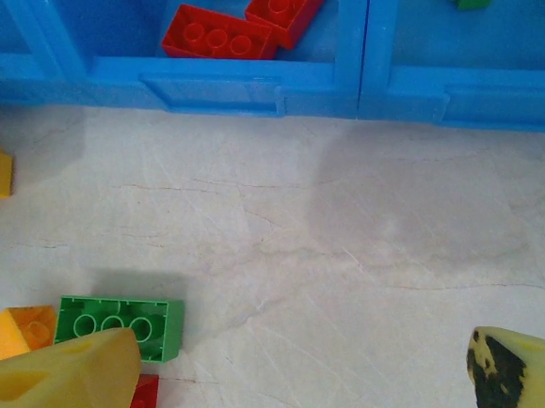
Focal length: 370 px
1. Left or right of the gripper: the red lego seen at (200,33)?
left
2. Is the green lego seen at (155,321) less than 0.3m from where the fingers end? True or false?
True.
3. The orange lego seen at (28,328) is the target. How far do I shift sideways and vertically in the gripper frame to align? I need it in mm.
147 to the left, 74 down
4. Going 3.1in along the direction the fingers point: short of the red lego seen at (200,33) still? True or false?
True.
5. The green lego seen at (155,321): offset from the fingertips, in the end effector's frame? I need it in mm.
77 to the left, 69 down, 81 forward
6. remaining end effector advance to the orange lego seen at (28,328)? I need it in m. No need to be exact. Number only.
0.08
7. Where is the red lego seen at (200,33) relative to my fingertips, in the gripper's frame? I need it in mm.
63 to the left, 69 up, 185 forward
